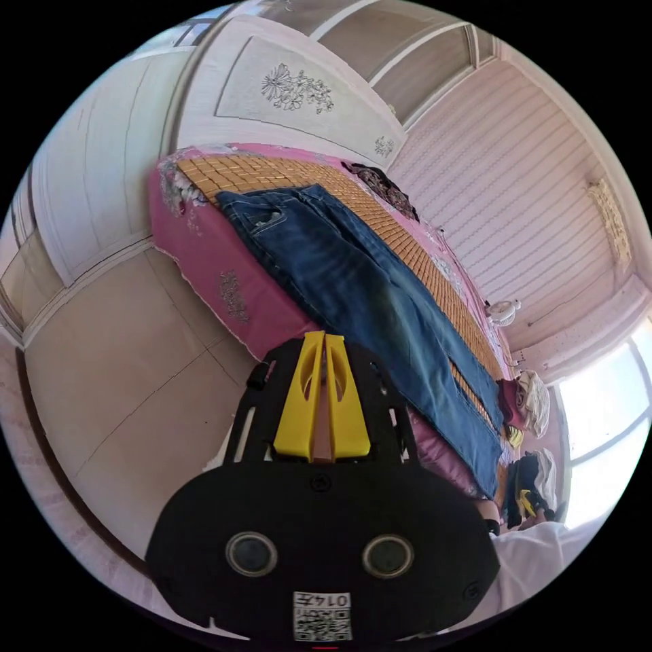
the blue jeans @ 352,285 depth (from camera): 37.7 cm.
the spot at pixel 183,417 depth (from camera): 56.2 cm.
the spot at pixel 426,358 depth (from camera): 42.3 cm.
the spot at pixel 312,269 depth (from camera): 34.8 cm.
